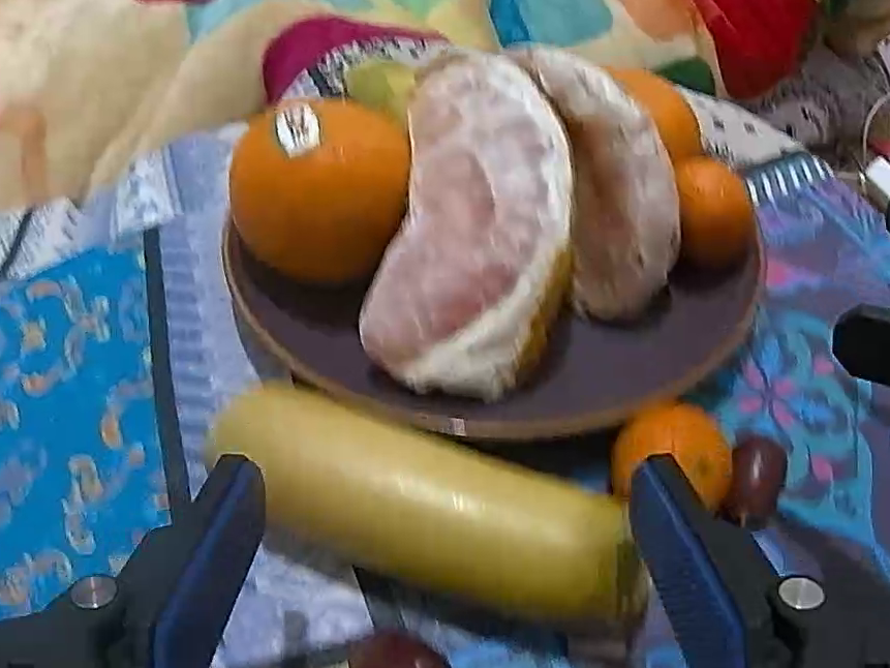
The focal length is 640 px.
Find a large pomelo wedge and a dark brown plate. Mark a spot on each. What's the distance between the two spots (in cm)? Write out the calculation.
Large pomelo wedge: pixel (467, 290), depth ≈ 16.8 cm
Dark brown plate: pixel (600, 373), depth ≈ 18.5 cm
Gap across the image ≈ 4.7 cm
Depth gap = 18.5 - 16.8 = 1.7 cm
Distance = √(gap across the image² + depth gap²) = √(4.7² + 1.7²) = 5.0 cm
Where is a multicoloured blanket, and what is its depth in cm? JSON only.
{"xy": [8, 70], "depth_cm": 38.0}
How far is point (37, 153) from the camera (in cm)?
36.0
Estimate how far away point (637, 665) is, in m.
0.13
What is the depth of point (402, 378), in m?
0.17
